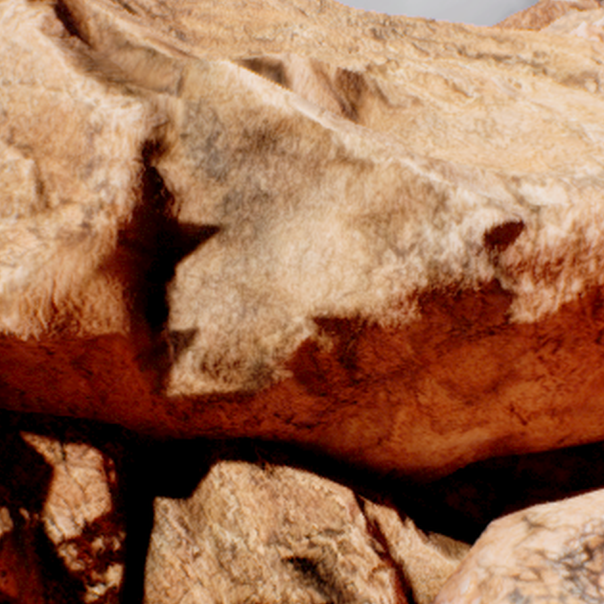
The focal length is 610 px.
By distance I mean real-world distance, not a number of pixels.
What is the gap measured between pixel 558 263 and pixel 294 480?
182 inches

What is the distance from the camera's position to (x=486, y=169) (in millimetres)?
6033

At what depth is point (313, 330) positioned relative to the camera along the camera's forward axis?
21.3 ft

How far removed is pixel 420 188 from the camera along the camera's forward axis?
5.59m

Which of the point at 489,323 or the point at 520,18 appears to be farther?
the point at 520,18

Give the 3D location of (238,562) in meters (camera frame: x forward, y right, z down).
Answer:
(8.00, -0.83, 3.46)

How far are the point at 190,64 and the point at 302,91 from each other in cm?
132

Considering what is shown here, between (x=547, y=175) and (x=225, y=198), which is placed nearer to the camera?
(x=547, y=175)

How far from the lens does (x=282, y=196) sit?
21.4 feet

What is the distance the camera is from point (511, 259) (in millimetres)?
5642

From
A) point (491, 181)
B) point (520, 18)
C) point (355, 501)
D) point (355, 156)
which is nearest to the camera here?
point (491, 181)

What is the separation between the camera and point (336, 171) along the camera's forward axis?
606cm

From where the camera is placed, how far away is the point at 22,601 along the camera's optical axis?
264 inches

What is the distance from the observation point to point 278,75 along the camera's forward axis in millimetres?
7485

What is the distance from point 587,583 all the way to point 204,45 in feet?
37.8

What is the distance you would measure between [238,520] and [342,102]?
5603 mm

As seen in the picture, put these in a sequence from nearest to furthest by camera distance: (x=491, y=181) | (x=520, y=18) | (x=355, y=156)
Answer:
(x=491, y=181), (x=355, y=156), (x=520, y=18)

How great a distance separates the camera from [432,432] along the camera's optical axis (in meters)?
8.00

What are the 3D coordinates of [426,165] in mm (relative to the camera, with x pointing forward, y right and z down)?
(5693, 1158, -1250)

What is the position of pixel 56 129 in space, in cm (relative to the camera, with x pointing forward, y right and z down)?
(679, -264, -185)

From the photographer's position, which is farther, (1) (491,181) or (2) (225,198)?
(2) (225,198)

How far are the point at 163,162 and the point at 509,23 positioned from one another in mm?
24775

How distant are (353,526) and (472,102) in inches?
230
